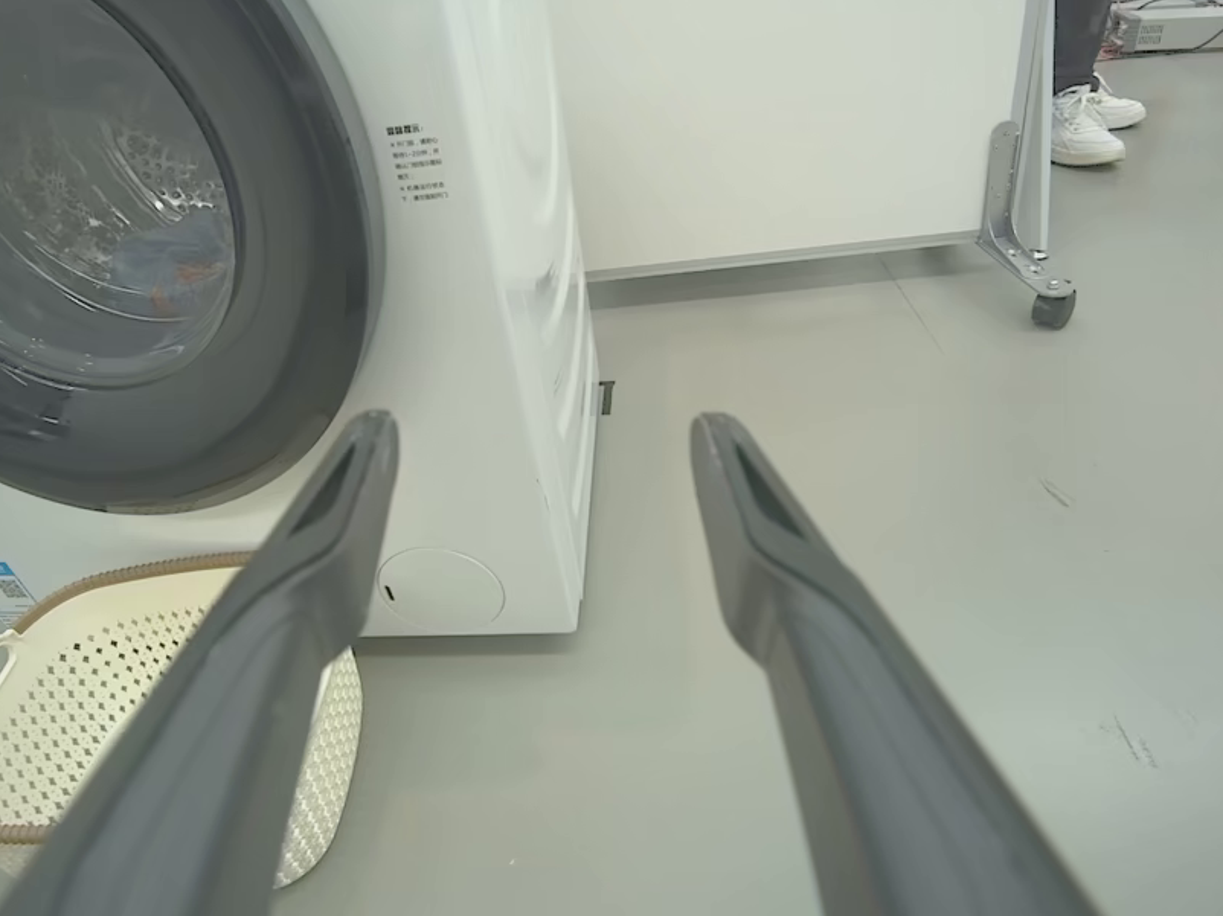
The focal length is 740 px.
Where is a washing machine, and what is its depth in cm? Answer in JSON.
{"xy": [112, 80], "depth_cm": 44.6}
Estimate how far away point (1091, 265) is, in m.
1.111
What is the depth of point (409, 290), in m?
0.489
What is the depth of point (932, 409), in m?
0.895
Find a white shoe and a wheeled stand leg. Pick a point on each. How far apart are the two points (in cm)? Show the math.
White shoe: pixel (1088, 144), depth ≈ 142.6 cm
Wheeled stand leg: pixel (1027, 262), depth ≈ 103.0 cm
Gap in the image plane ≈ 52.3 cm
Depth gap = 142.6 - 103.0 = 39.6 cm
Total distance = √(gap in the image plane² + depth gap²) = √(52.3² + 39.6²) = 65.6 cm
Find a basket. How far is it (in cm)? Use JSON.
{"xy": [92, 643], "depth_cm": 65.9}
